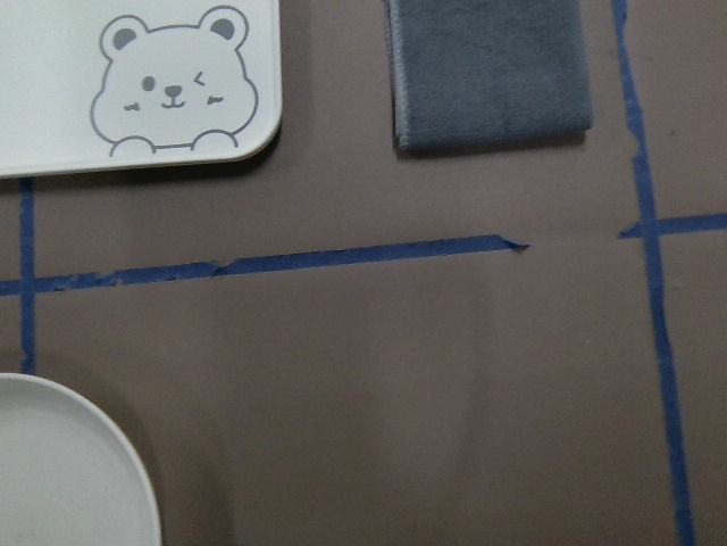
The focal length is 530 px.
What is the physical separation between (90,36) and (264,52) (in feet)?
0.40

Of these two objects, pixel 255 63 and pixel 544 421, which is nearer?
pixel 544 421

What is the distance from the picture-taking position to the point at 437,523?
1.018 feet

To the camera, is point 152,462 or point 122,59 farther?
point 122,59

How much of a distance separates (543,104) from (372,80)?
0.354ft

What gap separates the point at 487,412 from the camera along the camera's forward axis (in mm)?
314

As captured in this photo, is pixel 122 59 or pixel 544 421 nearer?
pixel 544 421

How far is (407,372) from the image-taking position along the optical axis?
0.32 meters

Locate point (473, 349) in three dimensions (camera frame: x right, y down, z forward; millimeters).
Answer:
(66, 48, 318)

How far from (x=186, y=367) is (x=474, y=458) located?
18.5 cm

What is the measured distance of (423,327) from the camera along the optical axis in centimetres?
32.2

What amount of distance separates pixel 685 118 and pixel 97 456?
0.42 m

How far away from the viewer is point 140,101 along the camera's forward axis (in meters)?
0.35

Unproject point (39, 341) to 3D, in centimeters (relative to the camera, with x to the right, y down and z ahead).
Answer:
(-20.9, 4.5, 33.7)

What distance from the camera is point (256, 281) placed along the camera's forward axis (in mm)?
332

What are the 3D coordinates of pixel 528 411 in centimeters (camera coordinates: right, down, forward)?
(9.7, 8.3, 31.3)

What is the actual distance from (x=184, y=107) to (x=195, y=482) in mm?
238

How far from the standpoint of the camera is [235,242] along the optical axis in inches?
13.19

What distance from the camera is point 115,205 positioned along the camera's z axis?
343 millimetres

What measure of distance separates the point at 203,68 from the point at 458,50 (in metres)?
0.17

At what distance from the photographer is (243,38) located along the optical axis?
345 mm
